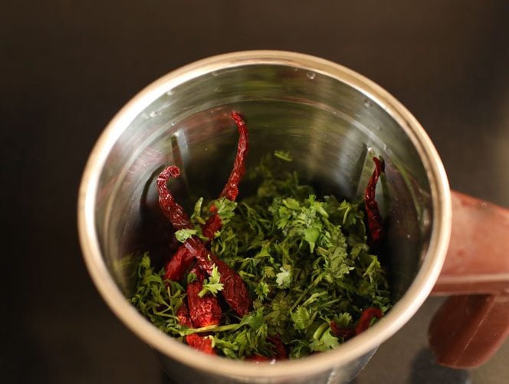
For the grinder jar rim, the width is 4 in.
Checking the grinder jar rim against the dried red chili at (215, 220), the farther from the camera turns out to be the dried red chili.
